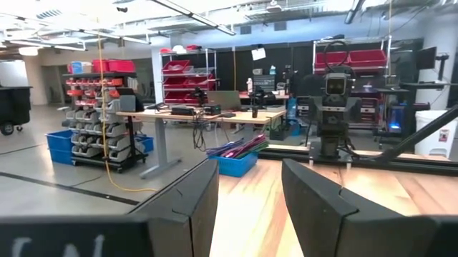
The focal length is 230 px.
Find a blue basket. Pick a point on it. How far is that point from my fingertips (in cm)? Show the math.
Where the fingertips would meet: pixel (252, 171), depth ≈ 11.0 cm
Blue basket: pixel (234, 167), depth ≈ 64.8 cm
Forward = object depth - fingertip depth = 64.8 - 11.0 = 53.8 cm
Right of the fingertips ≈ -0.1 cm
Down from the fingertips ≈ 8.4 cm
Distance = sqrt(forward^2 + right^2 + down^2) = sqrt(53.8^2 + (-0.1)^2 + 8.4^2) = 54.5 cm
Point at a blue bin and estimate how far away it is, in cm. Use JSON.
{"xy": [59, 145], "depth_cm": 326.7}
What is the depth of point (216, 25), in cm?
510.1
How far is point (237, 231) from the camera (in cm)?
41.7
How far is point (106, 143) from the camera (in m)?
2.886
